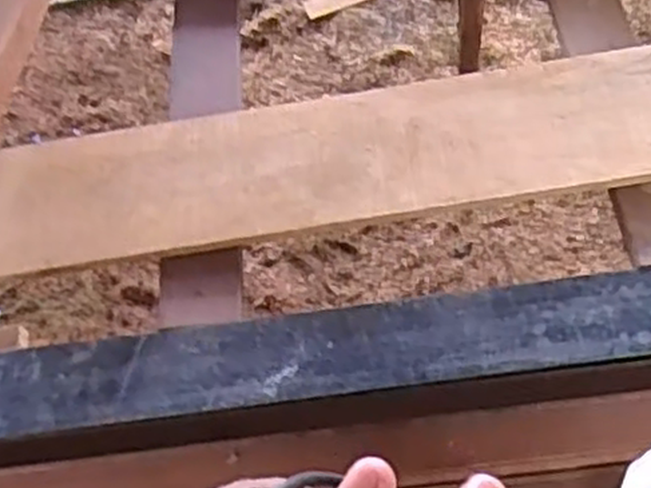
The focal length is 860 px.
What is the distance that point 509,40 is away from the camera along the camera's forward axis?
2.44 m

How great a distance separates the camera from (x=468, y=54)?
1.70m

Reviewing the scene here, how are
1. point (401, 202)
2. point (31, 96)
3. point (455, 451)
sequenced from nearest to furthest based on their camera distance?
1. point (455, 451)
2. point (401, 202)
3. point (31, 96)

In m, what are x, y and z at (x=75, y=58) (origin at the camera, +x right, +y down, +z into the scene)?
(-0.717, -0.535, 2.572)

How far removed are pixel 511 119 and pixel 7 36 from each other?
614 mm

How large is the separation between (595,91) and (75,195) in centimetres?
62.6

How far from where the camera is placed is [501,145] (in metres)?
0.98

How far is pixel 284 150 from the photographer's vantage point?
1013 millimetres

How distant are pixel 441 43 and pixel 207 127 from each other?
1.62m

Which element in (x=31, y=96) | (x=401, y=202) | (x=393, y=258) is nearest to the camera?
(x=401, y=202)

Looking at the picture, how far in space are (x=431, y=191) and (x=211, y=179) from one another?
0.841 ft

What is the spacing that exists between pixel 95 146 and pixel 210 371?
1.126ft

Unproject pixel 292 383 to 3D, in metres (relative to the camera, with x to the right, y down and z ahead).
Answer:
(-0.033, 0.139, 0.868)

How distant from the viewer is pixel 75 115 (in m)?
2.44

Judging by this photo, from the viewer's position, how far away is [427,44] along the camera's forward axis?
2527 mm

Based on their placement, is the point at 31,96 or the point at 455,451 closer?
the point at 455,451

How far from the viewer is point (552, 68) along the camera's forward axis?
1037 mm

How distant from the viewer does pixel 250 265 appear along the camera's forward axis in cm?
211.1

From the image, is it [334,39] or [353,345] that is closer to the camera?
[353,345]

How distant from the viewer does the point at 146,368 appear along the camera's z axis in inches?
35.54

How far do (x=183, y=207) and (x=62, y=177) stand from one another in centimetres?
16.4

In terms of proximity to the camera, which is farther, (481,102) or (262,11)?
(262,11)

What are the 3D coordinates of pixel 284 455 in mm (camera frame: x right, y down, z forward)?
(-41, 212, 870)
